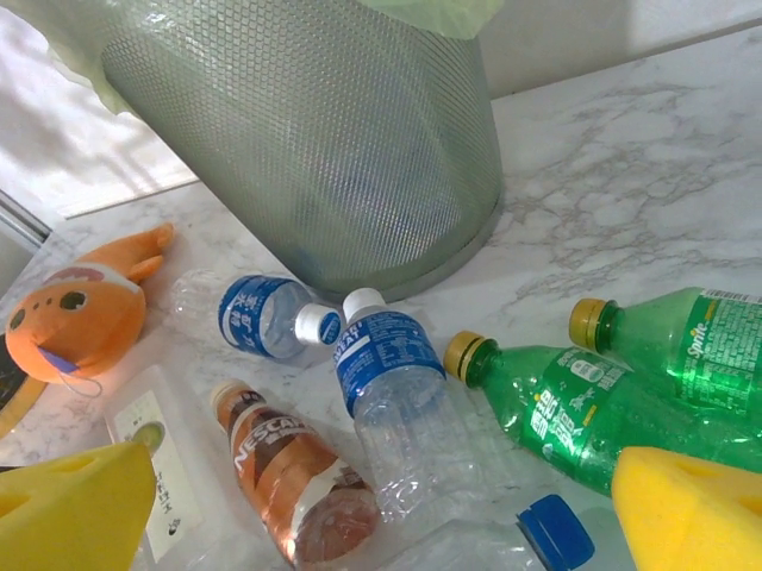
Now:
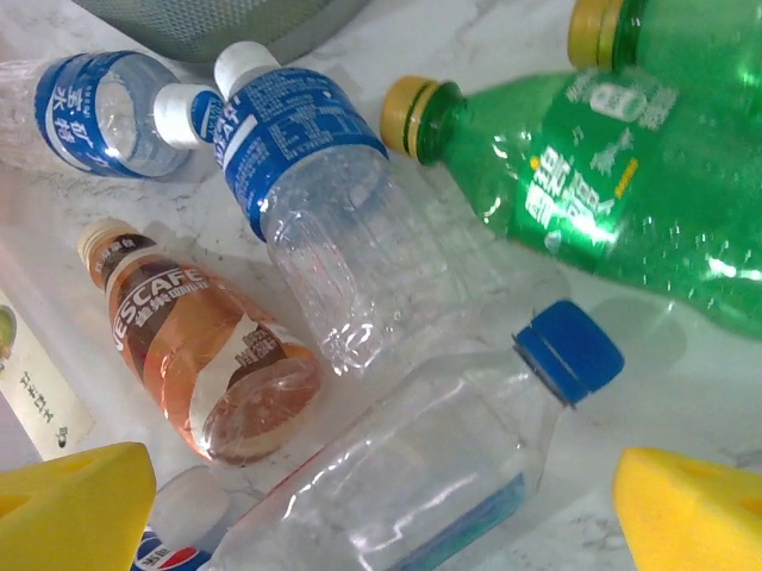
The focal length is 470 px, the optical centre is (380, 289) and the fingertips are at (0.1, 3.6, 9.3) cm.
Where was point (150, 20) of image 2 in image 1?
[304, 263]
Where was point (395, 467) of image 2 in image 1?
out of view
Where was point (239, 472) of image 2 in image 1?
out of view
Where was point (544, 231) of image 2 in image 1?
[542, 442]
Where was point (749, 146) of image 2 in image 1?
[667, 408]
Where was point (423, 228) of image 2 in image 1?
[462, 431]
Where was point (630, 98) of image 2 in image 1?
[594, 369]
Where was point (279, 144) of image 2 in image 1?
[381, 356]
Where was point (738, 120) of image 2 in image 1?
[662, 393]
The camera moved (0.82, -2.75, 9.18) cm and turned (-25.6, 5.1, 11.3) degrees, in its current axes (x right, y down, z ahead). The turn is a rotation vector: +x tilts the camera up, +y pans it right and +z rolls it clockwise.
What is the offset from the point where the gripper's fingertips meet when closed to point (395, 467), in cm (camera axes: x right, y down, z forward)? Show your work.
Match in image 1: out of view, so can't triangulate
Estimated depth ≈ 15.5 cm
Right of the camera = (x - centre x) * depth / focal length = (395 - 380) * 15.5 / 470 = 0.5 cm
Down from the camera = (y - centre y) * depth / focal length = (467 - 289) * 15.5 / 470 = 5.9 cm
From the fingertips = (right, down, depth) - fingertips = (0.5, 5.9, 15.5) - (0.1, 3.6, 9.3) = (0.4, 2.3, 6.2) cm
Between the fingers? no
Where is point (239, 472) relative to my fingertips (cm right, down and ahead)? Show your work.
Match in image 1: out of view, so can't triangulate
Estimated depth ≈ 22.9 cm
Right of the camera = (x - centre x) * depth / focal length = (239 - 380) * 22.9 / 470 = -6.9 cm
Down from the camera = (y - centre y) * depth / focal length = (472 - 289) * 22.9 / 470 = 8.9 cm
From the fingertips = (right, down, depth) - fingertips = (-6.9, 8.9, 22.9) - (0.1, 3.6, 9.3) = (-7.0, 5.3, 13.6) cm
Between the fingers? no
